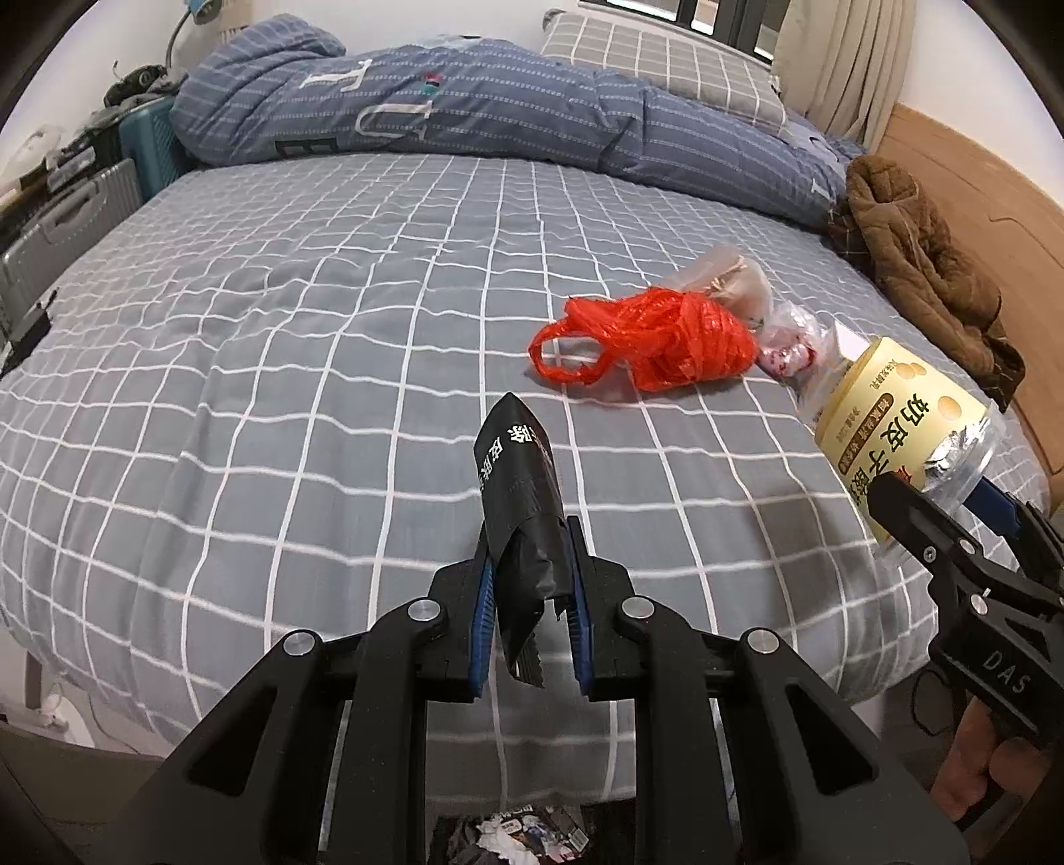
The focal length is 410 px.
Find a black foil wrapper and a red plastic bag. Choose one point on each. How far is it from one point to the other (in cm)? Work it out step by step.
Black foil wrapper: pixel (515, 460), depth ≈ 9.9 cm
Red plastic bag: pixel (673, 337), depth ≈ 22.0 cm
Gap in the image plane ≈ 10.7 cm
Depth gap = 22.0 - 9.9 = 12.1 cm
Total distance = √(gap in the image plane² + depth gap²) = √(10.7² + 12.1²) = 16.2 cm
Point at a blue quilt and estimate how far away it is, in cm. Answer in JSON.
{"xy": [596, 121], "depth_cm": 56.8}
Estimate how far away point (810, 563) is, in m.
0.178
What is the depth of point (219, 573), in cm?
13.8
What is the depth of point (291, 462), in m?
0.179
